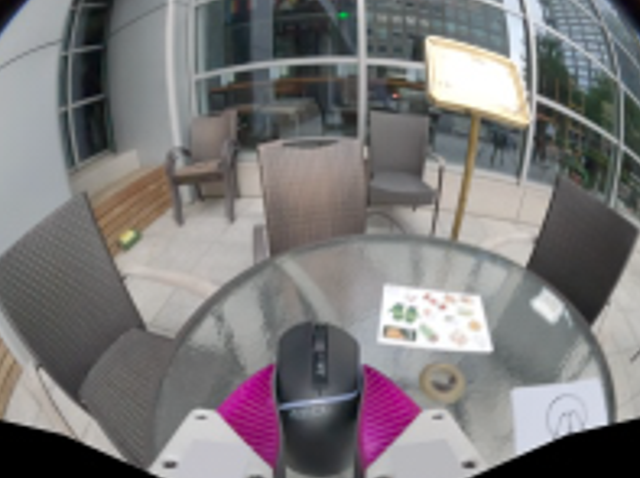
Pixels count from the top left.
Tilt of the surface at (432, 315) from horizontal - 1°
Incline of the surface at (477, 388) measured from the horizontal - 0°
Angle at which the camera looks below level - 31°
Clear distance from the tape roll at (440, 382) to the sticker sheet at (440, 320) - 42 mm
